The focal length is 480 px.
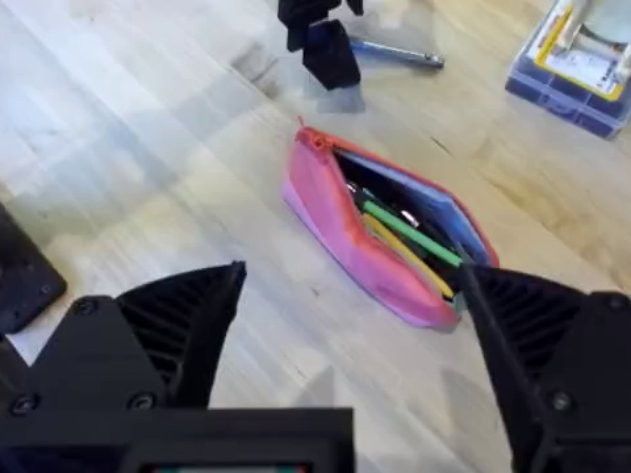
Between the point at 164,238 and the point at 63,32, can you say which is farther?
the point at 63,32

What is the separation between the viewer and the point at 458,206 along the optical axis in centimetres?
38.9

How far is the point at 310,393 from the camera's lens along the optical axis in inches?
17.68

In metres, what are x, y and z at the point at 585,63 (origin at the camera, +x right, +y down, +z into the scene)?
(0.292, -0.187, 0.498)

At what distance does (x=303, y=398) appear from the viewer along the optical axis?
1.470ft

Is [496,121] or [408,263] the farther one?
[496,121]

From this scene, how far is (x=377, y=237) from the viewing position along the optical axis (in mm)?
455

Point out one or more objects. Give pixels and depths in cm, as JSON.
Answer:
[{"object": "bag", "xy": [355, 217], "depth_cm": 42.2}]

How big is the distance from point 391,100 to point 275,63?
14.6 cm

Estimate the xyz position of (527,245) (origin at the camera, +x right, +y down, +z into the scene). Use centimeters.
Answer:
(21.6, 0.9, 47.7)

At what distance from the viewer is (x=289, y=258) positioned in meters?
0.493

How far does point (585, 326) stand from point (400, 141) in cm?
42.2

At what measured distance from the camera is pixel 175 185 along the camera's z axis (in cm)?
53.0

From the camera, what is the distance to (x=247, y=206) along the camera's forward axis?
515 mm

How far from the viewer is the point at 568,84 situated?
49.3 centimetres

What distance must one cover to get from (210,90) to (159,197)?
0.468 feet

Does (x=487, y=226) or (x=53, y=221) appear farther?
(x=53, y=221)

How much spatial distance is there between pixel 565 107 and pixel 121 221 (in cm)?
48.8
